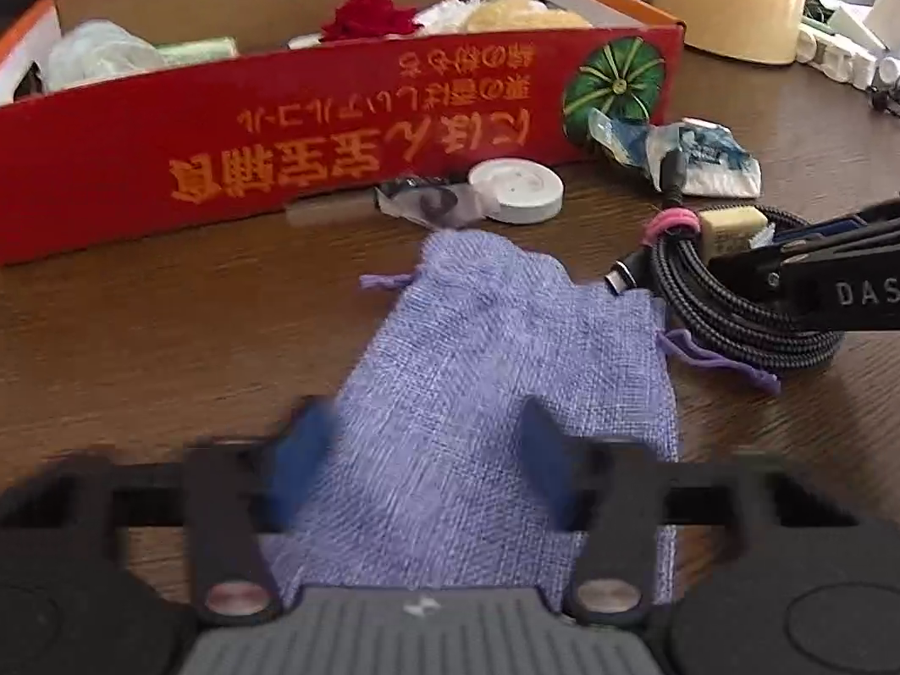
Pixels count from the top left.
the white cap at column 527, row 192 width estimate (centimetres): 3.6
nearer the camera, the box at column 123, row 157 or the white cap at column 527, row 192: box
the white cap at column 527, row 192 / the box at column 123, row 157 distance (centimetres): 16.2
